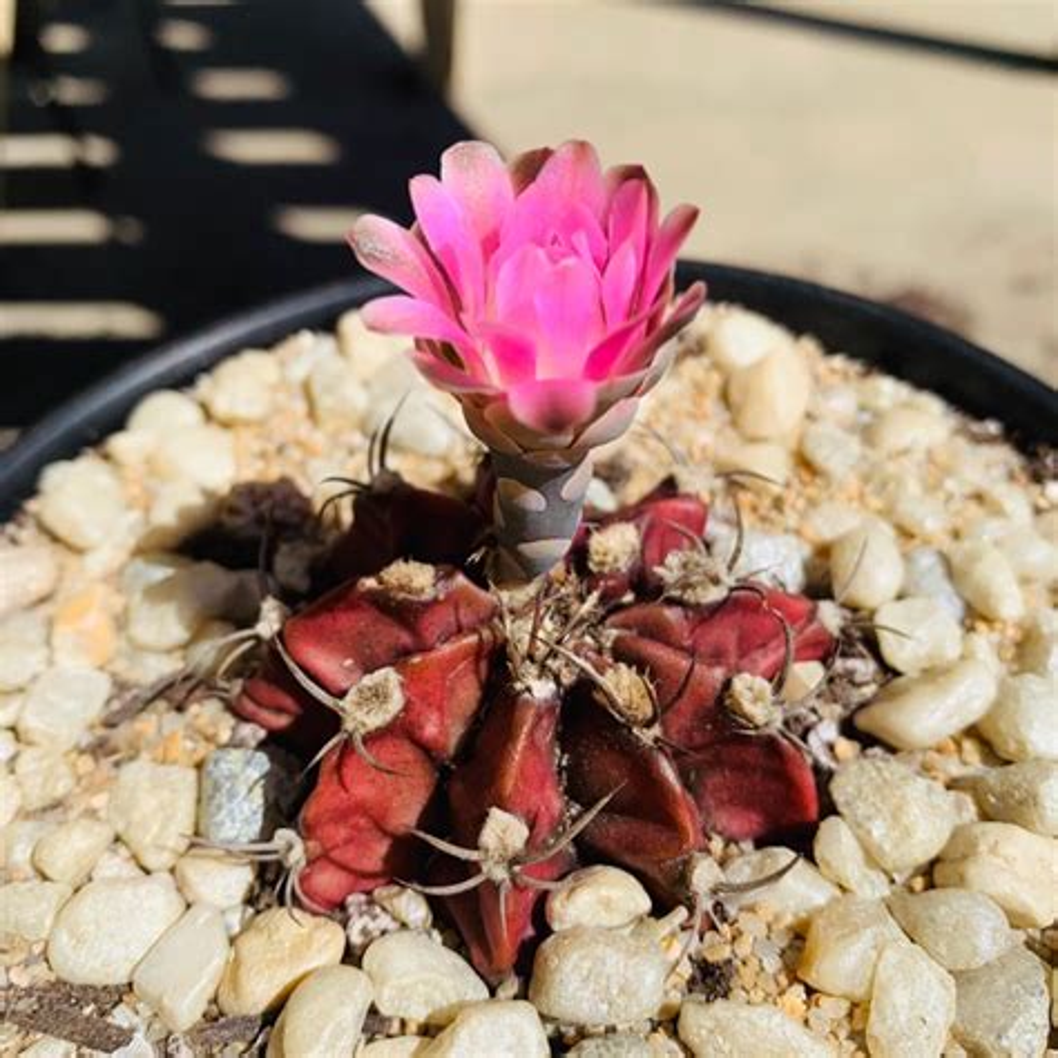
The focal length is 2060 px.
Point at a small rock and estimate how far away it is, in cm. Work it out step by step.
Pixel: (597, 978)
Edge pixels: (534, 976), (664, 980)
Apparent size = √((664 − 534)² + (980 − 976)²) = 130 px
Actual size ≈ 1.5 cm
Depth = focal length × actual size / apparent size = 2060 × 1.5 / 130 = 23.8 cm
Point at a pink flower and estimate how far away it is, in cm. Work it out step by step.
Pixel: (534, 293)
Edge pixels: (364, 217), (664, 369)
Apparent size = √((664 − 364)² + (369 − 217)²) = 336 px
Actual size ≈ 3.5 cm
Depth = focal length × actual size / apparent size = 2060 × 3.5 / 336 = 21.5 cm
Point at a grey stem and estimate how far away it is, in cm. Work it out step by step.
Pixel: (536, 510)
Edge pixels: (514, 581), (554, 454)
Apparent size = √((554 − 514)² + (581 − 454)²) = 133 px
Actual size ≈ 1.5 cm
Depth = focal length × actual size / apparent size = 2060 × 1.5 / 133 = 23.2 cm
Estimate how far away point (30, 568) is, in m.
0.30
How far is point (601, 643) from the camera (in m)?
0.25
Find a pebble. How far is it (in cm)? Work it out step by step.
Pixel: (112, 927)
Edge pixels: (54, 969), (172, 885)
Apparent size = √((172 − 54)² + (969 − 885)²) = 145 px
Actual size ≈ 1.8 cm
Depth = focal length × actual size / apparent size = 2060 × 1.8 / 145 = 25.6 cm
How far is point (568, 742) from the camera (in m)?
0.25
